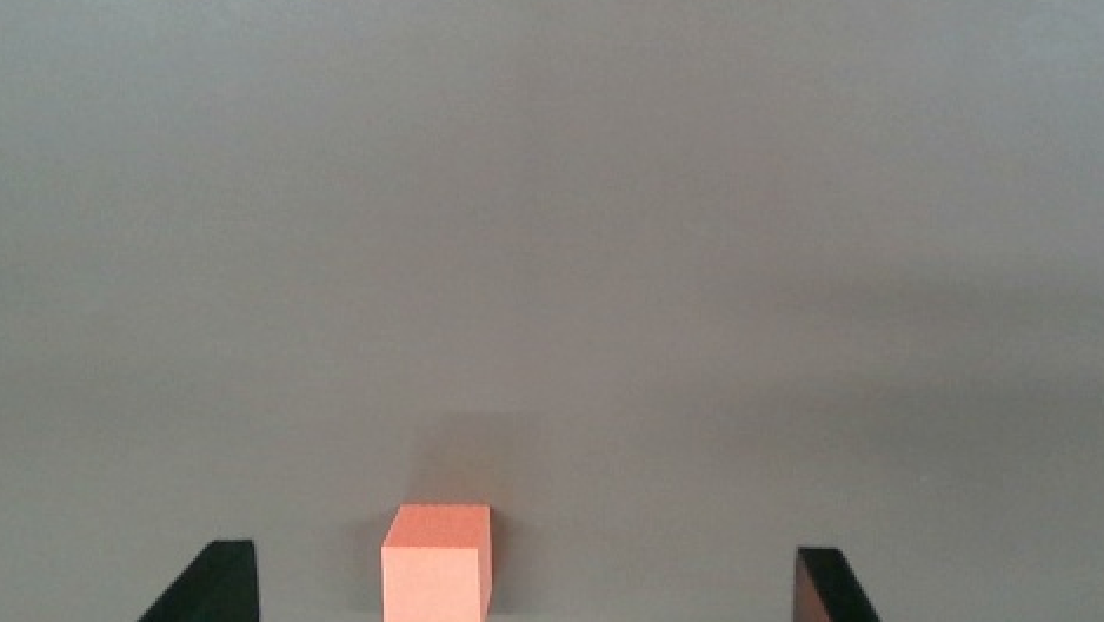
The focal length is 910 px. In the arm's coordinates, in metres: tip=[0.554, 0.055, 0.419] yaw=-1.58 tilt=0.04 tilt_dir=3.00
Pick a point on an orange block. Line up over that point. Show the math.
Orange block: at (434, 557)
Where the gripper would land: (573, 225)
Error right in the picture ≈ -0.089 m
Error up in the picture ≈ -0.197 m
Picture right, in the arm's axes = (cos(yaw), sin(yaw)) = (cos(-1.58), sin(-1.58)) = (-0.009, -1.000)
Picture up, in the arm's axes = (-sin(yaw), cos(yaw)) = (1.000, -0.009)
Move = error right × picture right + error up × picture up = -0.089 × (-0.009, -1.000) + (-0.197) × (1.000, -0.009) = (-0.196, 0.091) m
New position = tip + move = (0.554, 0.055) + (-0.196, 0.091) = (0.358, 0.146) m
Distance to move = √((-0.196)² + 0.091²) = 0.216 m
Already lined up (within 0.02 m)? 0.216 ≥ 0.02, so no
